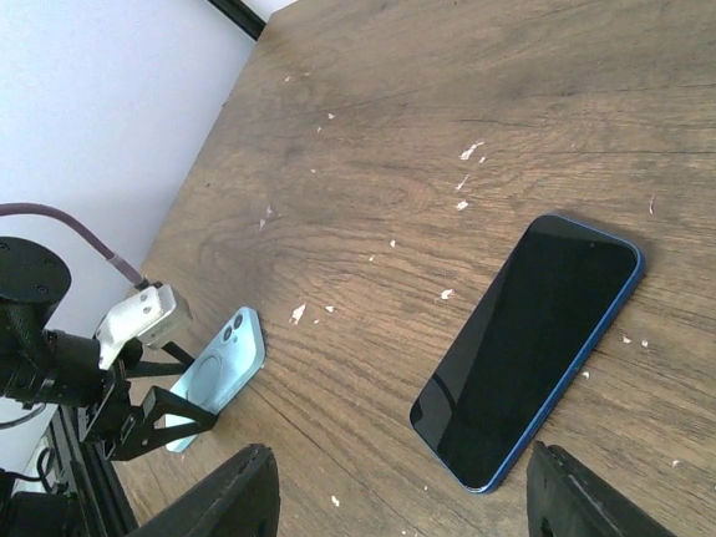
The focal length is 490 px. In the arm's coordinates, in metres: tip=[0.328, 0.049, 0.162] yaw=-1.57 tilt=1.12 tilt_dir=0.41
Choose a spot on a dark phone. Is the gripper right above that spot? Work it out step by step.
Dark phone: at (568, 277)
Where the gripper would land: (637, 532)
Offset right in the picture ≈ -0.004 m
Offset up in the picture ≈ 0.120 m
Picture right, in the arm's axes = (cos(yaw), sin(yaw)) = (cos(-1.57), sin(-1.57)) = (0.001, -1.000)
Picture up, in the arm's axes = (-sin(yaw), cos(yaw)) = (1.000, 0.001)
Move = offset right × picture right + offset up × picture up = -0.004 × (0.001, -1.000) + 0.120 × (1.000, 0.001) = (0.120, 0.004) m
Goal = tip + move = (0.328, 0.049) + (0.120, 0.004) = (0.448, 0.053) m
Distance to move = √(0.120² + 0.004²) = 0.120 m
Lined up (within 0.02 m)? 0.120 ≥ 0.02, so no
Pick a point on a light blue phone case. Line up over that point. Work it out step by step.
Light blue phone case: at (233, 355)
Where the gripper would land: (637, 532)
Offset right in the picture ≈ -0.320 m
Offset up in the picture ≈ 0.164 m
Picture right, in the arm's axes = (cos(yaw), sin(yaw)) = (cos(-1.57), sin(-1.57)) = (0.001, -1.000)
Picture up, in the arm's axes = (-sin(yaw), cos(yaw)) = (1.000, 0.001)
Move = offset right × picture right + offset up × picture up = -0.320 × (0.001, -1.000) + 0.164 × (1.000, 0.001) = (0.164, 0.320) m
Goal = tip + move = (0.328, 0.049) + (0.164, 0.320) = (0.492, 0.369) m
Distance to move = √(0.164² + 0.320²) = 0.360 m
Lined up already (within 0.02 m)? 0.360 ≥ 0.02, so no
